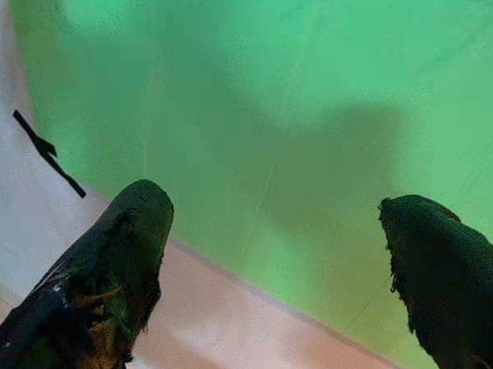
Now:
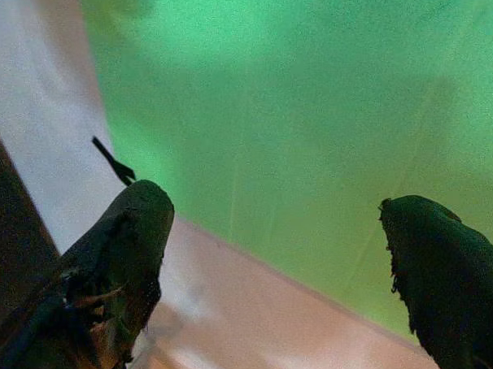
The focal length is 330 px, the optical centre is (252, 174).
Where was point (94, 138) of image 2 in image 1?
[16, 112]
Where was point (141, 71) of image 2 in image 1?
[60, 44]
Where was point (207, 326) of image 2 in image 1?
hidden
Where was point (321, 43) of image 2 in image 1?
[208, 29]
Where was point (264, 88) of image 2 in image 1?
[167, 67]
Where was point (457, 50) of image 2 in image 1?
[301, 42]
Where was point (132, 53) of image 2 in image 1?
[52, 26]
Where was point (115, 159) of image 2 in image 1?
[35, 134]
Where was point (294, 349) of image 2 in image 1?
[205, 324]
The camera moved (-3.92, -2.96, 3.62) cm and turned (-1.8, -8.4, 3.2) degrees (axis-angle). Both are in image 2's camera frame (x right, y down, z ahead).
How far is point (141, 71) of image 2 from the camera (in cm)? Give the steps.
Same point in image 1: (60, 44)
Lens distortion: small
Corrected for the turn = (60, 44) rotated by (1.8, 8.4, -3.2) degrees = (112, 51)
Disparity in x = 112 - 141 = -29 px
Pixels from centre = 112 - 252 = -140 px
Depth = (focal length × move right - pixels from centre × move ahead) / disparity = (330 × (-3.92) - (-140) × 3.62) / (-29) = (-1293.6 - (-506.8)) / (-29) = -786.8 / (-29) = 27.1 cm
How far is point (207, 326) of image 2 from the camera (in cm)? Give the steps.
Same point in image 1: hidden, so can't triangulate
Depth by eye ≈ 50.8 cm
